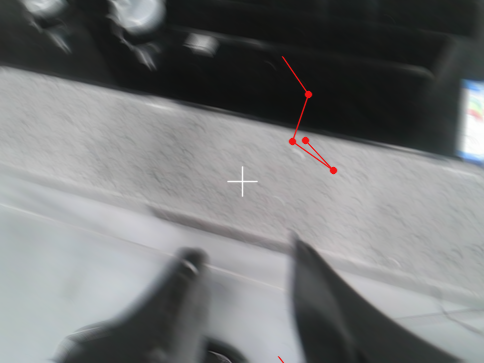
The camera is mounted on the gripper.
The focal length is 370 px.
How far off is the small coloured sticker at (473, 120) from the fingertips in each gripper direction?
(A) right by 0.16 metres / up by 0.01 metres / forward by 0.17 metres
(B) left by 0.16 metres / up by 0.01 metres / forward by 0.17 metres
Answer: (A)
